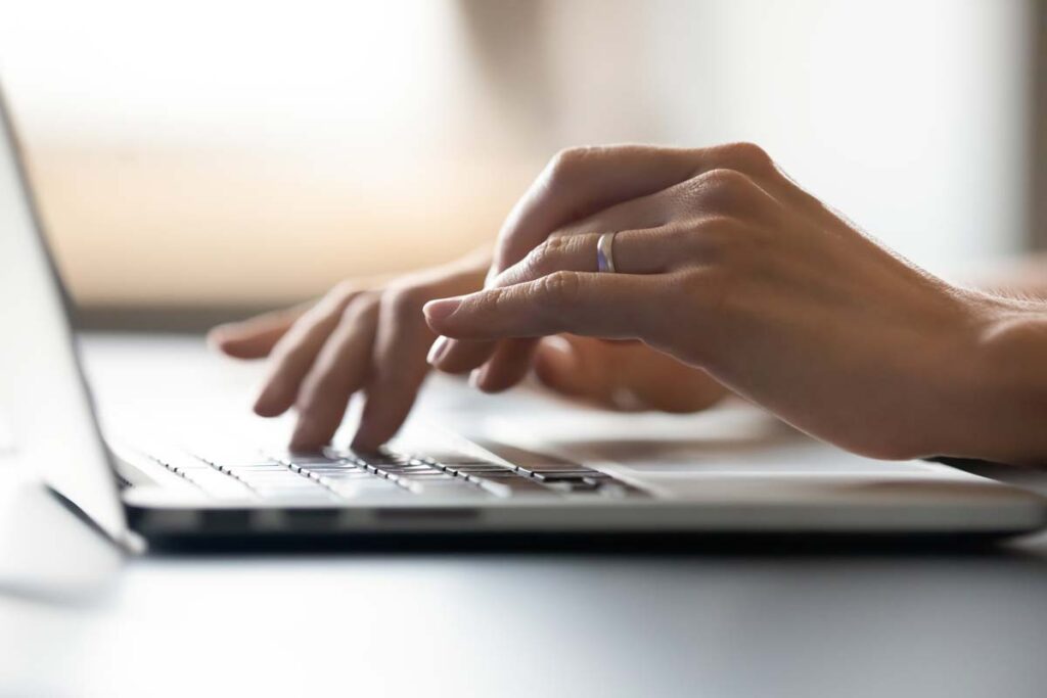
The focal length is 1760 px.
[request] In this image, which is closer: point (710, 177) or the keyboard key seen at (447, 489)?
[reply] keyboard key seen at (447, 489)
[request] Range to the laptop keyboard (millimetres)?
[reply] 431
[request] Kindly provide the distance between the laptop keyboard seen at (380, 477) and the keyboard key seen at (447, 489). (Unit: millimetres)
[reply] 28
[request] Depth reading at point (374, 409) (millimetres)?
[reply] 530
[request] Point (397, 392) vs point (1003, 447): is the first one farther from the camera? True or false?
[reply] True
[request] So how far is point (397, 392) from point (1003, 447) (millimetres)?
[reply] 185
